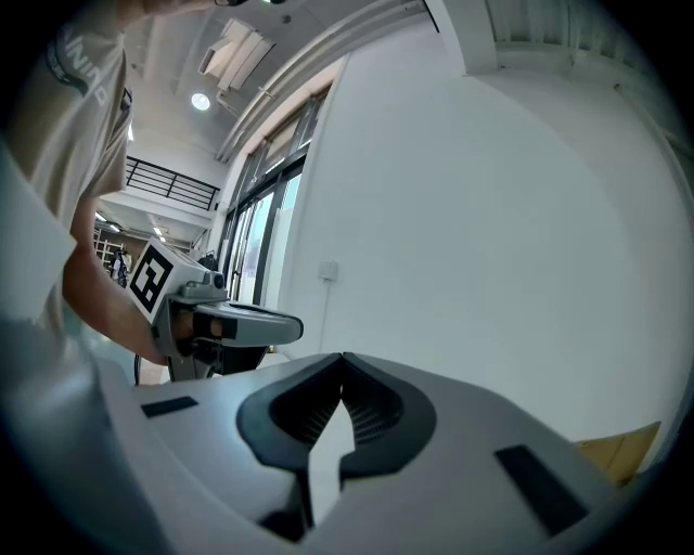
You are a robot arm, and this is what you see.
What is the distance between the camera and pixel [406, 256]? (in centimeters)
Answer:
about 54 centimeters
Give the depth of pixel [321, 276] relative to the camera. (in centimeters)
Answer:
about 75 centimeters
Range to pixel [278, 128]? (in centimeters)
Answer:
about 252 centimeters
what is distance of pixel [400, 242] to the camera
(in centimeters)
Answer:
about 56 centimeters
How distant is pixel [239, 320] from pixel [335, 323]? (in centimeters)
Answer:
about 58 centimeters
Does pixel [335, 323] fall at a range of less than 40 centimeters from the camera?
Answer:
no
